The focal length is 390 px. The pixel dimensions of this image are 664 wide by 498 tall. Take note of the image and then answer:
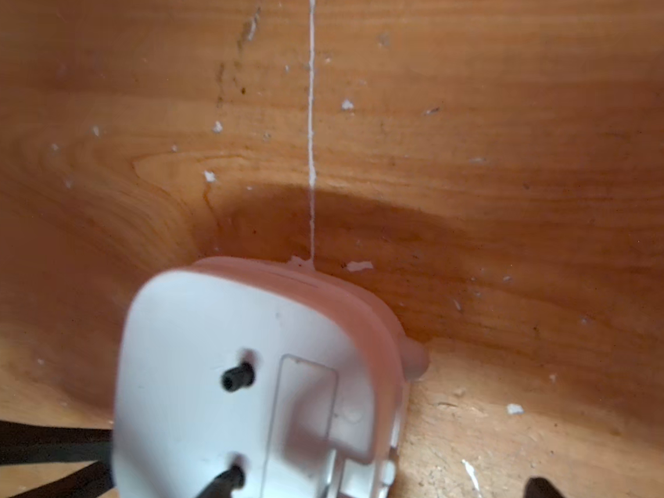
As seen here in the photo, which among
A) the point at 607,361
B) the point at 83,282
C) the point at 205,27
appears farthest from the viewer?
the point at 83,282

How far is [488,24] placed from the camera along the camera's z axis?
126 millimetres

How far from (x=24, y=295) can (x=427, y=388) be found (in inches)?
8.23

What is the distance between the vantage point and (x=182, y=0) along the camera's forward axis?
6.91 inches

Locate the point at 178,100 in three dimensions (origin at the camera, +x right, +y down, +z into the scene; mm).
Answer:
(-62, -57, 177)

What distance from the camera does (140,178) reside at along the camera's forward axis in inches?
7.32

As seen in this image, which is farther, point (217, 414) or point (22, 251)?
point (22, 251)

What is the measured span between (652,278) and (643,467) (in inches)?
2.13

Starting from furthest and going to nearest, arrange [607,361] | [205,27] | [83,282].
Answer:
1. [83,282]
2. [205,27]
3. [607,361]

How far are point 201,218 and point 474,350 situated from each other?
0.392ft

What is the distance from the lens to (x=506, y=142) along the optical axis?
0.403 ft

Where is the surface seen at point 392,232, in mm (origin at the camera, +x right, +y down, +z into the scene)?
(22, -5, 138)

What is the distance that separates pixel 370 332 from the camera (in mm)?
105

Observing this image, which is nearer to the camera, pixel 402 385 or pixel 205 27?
pixel 402 385

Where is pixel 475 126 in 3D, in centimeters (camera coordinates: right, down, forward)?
(4.8, -3.7, 12.7)

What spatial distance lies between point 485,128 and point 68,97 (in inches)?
7.48

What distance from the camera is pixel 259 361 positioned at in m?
0.11

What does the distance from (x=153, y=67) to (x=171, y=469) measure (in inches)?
5.86

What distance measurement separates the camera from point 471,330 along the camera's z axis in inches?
4.97

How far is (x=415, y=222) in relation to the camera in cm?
13.5

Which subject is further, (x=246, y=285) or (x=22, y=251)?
(x=22, y=251)

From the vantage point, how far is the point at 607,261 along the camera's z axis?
0.11m

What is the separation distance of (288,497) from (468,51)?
139 millimetres
